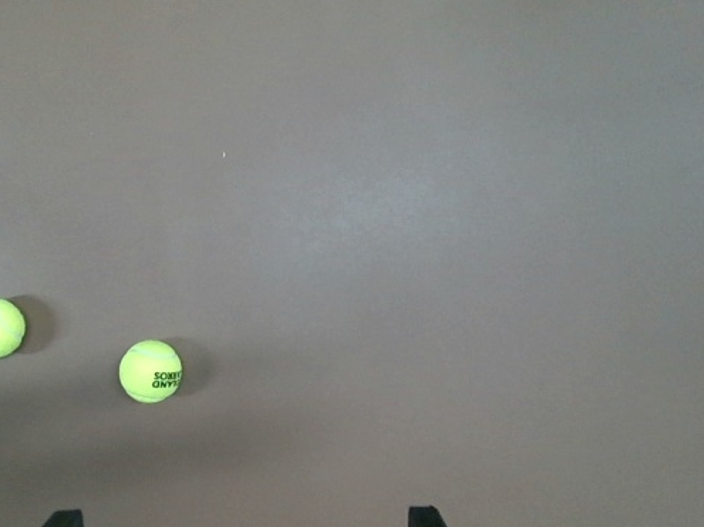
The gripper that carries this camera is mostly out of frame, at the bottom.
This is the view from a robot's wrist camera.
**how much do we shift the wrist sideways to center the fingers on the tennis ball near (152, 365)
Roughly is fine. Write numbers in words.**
Thirteen centimetres left.

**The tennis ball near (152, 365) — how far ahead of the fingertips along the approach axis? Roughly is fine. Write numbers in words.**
Forty-three centimetres.

